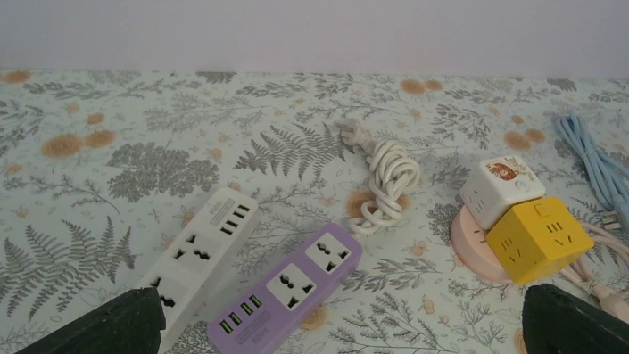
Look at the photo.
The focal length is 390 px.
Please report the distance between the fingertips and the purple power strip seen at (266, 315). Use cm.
About 25.7 cm from the purple power strip seen at (266, 315).

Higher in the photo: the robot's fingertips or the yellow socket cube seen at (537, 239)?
The yellow socket cube seen at (537, 239) is higher in the photo.

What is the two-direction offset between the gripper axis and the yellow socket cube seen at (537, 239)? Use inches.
Aligning the claw with the yellow socket cube seen at (537, 239) in the tool frame takes 7.2 in right and 5.3 in down.

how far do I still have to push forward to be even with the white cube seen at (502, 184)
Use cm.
That'd be 27.5 cm.

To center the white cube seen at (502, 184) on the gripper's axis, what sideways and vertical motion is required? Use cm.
To line the gripper up with the white cube seen at (502, 184) in its own frame, it should move 16.6 cm right and 10.7 cm down.

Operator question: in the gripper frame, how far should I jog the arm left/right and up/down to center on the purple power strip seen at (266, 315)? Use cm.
Aligning the claw with the purple power strip seen at (266, 315) in the gripper's frame takes 6.1 cm left and 18.1 cm down.

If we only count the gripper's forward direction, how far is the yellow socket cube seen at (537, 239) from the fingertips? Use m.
That'd be 0.220 m.

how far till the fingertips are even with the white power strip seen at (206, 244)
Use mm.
225 mm forward.

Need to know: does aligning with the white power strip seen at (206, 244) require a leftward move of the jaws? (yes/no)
Yes.

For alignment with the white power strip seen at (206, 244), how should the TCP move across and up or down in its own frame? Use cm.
Aligning the claw with the white power strip seen at (206, 244) in the tool frame takes 12.4 cm left and 14.8 cm down.

